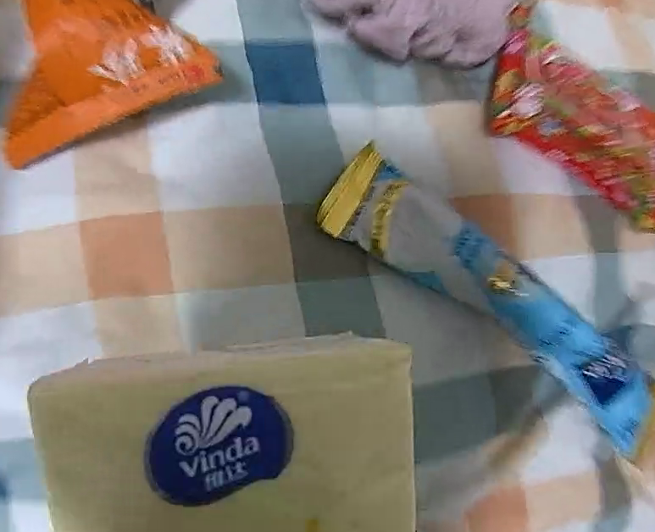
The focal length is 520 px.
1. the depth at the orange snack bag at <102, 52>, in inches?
7.1 inches
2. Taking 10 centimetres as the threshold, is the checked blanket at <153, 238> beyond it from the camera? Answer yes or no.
yes
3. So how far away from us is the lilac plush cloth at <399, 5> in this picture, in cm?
23.1 centimetres
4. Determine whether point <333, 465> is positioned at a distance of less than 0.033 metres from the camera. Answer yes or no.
no
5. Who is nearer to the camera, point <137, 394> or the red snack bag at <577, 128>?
point <137, 394>
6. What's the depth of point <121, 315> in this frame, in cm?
17.0 centimetres
